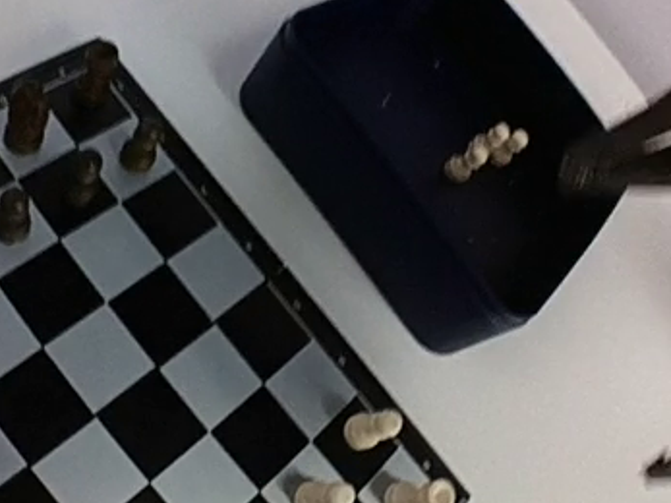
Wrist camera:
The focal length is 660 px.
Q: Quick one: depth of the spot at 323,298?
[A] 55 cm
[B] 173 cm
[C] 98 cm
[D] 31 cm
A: [D] 31 cm
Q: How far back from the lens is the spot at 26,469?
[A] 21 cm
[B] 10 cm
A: [A] 21 cm
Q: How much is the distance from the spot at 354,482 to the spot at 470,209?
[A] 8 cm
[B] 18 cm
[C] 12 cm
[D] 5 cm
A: [B] 18 cm
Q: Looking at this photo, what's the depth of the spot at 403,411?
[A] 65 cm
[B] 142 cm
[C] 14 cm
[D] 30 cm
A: [D] 30 cm
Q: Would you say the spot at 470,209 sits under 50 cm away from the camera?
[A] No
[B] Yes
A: [B] Yes
